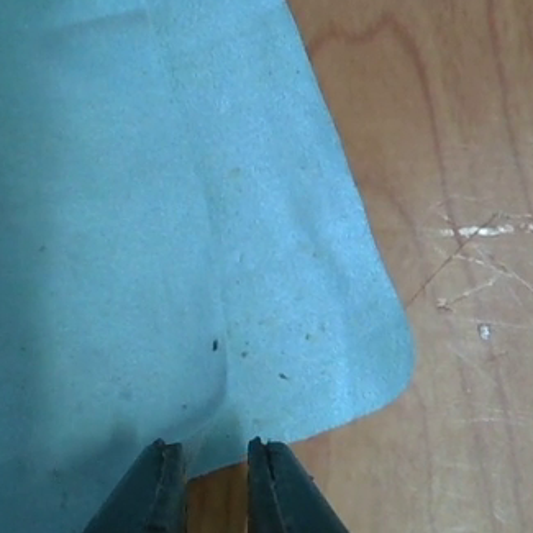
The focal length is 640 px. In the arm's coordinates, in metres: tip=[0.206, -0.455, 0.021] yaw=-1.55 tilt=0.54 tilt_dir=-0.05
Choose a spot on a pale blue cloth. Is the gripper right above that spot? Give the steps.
Pale blue cloth: pixel (127, 255)
Spot straight below the gripper: (214, 470)
Gap right in the image ~ -0.014 m
Gap up in the image ~ 0.035 m
Image right, in the arm's axes = (cos(yaw), sin(yaw)) = (cos(-1.55), sin(-1.55)) = (0.021, -1.000)
Image up, in the arm's axes = (-sin(yaw), cos(yaw)) = (1.000, 0.021)
Move = gap right * image right + gap up * image up = -0.014 * (0.021, -1.000) + 0.035 * (1.000, 0.021) = (0.035, 0.015) m
New position = tip + move = (0.206, -0.455) + (0.035, 0.015) = (0.241, -0.440) m
Length of the move = sqrt(0.035**2 + 0.015**2) = 0.038 m
Lined up (within 0.02 m)? 0.038 >= 0.02, so no
